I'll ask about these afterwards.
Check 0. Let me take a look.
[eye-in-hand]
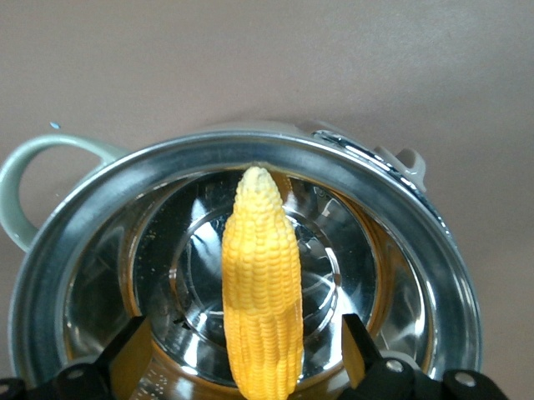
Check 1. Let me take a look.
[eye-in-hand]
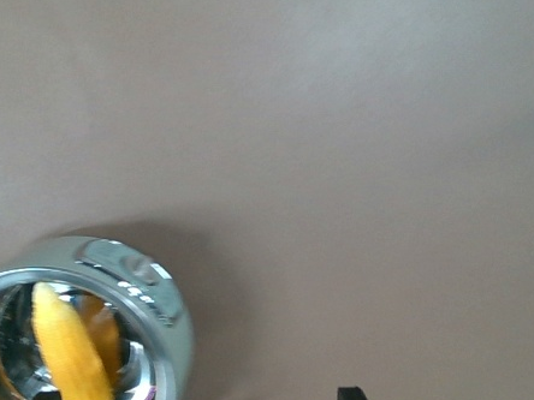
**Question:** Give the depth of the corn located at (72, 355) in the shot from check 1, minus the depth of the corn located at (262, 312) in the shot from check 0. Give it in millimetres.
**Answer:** 277

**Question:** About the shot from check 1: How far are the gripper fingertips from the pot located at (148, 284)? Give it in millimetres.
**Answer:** 293

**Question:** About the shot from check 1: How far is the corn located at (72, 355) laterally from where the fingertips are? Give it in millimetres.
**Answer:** 144 to the left

